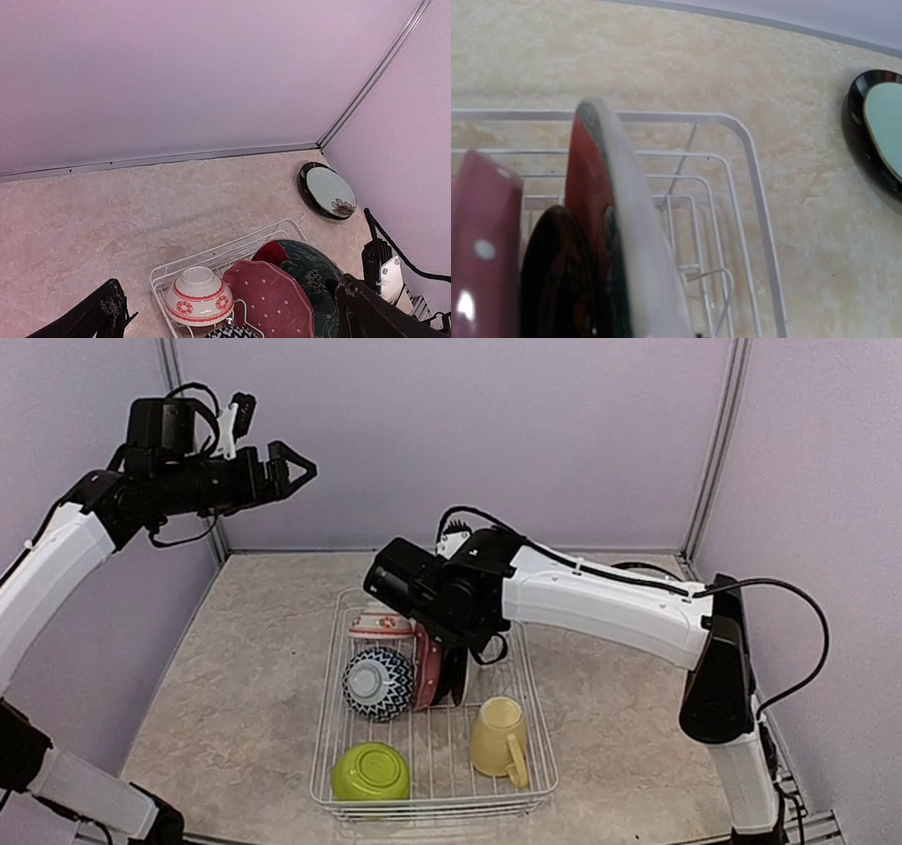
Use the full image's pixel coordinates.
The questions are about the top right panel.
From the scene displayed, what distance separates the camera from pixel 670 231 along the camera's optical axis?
31.1 cm

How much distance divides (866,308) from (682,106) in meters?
0.279

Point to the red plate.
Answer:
[584,177]

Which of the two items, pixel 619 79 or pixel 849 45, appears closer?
pixel 619 79

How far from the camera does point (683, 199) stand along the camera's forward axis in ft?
1.082

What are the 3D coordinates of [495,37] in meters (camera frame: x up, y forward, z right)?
(0.151, 0.373, -0.203)

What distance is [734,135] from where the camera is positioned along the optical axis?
1.238 ft

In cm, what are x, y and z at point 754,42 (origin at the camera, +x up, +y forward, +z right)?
(16.9, 45.9, 10.9)

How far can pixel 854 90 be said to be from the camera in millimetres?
423

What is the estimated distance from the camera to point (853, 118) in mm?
396

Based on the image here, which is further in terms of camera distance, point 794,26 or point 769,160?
point 794,26

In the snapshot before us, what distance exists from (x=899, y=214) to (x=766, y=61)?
0.820 ft

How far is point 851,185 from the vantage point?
382 millimetres

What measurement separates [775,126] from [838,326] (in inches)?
8.71

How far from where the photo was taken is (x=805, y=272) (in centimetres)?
32.1

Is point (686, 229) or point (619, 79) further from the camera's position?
point (619, 79)

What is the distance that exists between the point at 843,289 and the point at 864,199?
0.112 metres

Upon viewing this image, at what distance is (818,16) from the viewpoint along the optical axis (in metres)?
0.520
